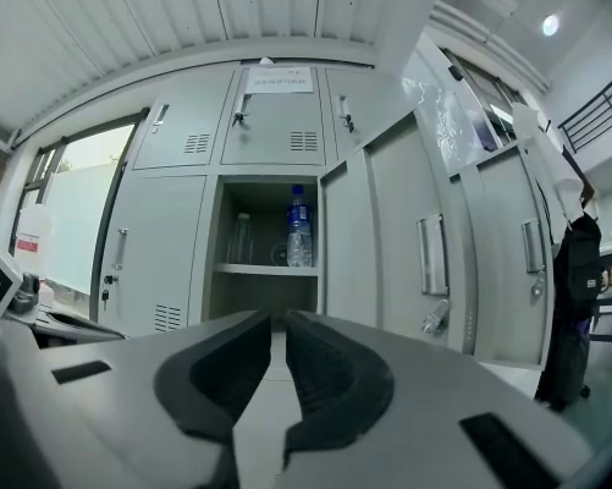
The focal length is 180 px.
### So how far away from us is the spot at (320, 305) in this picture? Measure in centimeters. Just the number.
37.6

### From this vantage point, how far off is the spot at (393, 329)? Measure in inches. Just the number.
9.4

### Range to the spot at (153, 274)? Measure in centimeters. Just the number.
34.3

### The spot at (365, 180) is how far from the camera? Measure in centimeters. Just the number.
29.0

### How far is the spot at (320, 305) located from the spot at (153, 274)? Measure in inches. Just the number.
15.0

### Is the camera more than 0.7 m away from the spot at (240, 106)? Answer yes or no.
no

